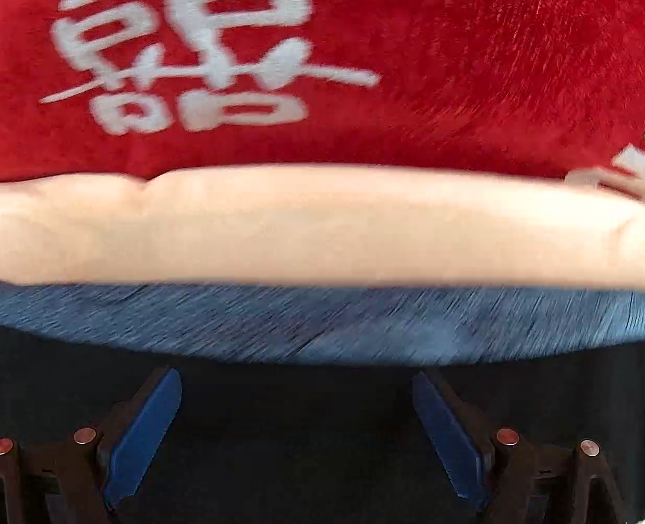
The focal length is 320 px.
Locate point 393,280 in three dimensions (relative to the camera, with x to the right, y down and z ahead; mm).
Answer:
(36, 9, 161)

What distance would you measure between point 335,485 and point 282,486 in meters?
0.022

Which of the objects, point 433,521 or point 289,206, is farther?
point 289,206

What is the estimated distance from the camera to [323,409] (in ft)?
0.403

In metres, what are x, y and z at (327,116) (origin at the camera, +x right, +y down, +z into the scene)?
(0.003, -0.072, 0.148)

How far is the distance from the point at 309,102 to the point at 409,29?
6.0 cm

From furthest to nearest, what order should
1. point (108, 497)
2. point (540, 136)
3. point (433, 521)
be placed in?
point (540, 136), point (433, 521), point (108, 497)

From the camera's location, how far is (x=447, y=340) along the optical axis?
126 mm

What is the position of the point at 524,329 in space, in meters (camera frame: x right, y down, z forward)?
(0.094, 0.029, 0.125)

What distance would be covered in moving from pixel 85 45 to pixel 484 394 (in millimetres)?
259

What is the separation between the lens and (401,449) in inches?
4.56

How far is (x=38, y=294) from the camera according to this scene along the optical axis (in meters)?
0.131

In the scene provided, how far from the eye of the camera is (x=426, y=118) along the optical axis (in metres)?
0.143

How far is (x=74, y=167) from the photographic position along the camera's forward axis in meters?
0.187

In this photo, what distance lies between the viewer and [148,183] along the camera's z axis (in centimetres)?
19.0

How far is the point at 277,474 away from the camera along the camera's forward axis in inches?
4.47

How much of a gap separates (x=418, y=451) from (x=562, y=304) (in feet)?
0.331

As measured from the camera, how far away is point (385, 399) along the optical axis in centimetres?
12.3

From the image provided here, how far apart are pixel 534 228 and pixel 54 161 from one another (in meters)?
0.340

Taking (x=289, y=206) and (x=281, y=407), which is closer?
(x=281, y=407)

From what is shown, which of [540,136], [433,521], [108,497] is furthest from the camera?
[540,136]

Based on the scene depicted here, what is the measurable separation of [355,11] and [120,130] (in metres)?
0.156
